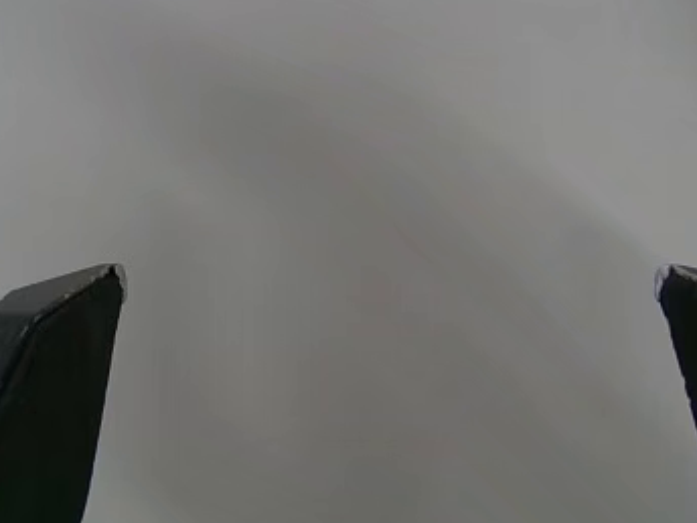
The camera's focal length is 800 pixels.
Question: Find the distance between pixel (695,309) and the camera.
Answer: 94 mm.

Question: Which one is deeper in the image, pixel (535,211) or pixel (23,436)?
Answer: Pixel (535,211).

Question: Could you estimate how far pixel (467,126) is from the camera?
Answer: 148 mm.

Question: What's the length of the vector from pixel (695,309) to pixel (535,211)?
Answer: 50 mm.

